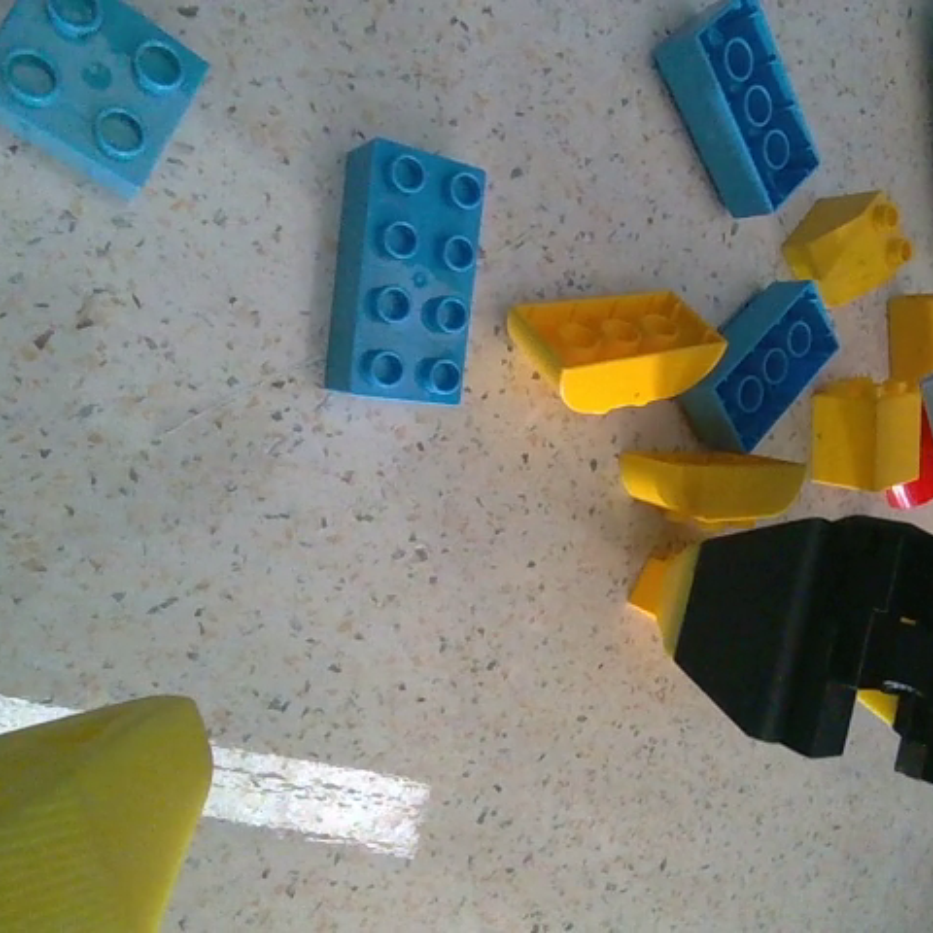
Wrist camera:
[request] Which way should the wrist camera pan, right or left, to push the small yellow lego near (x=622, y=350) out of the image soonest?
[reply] Left.
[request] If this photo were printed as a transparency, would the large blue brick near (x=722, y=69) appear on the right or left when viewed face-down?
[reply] Left.
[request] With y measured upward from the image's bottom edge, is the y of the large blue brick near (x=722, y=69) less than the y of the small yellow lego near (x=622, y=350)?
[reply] No.
